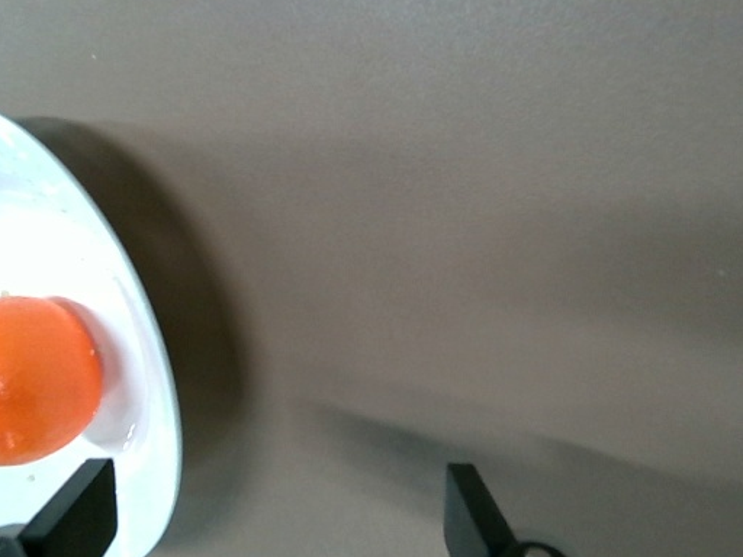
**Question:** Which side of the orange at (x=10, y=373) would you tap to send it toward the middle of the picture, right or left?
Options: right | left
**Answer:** left

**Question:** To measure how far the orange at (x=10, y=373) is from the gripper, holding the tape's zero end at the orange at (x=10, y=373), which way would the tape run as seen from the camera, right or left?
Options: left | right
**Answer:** right

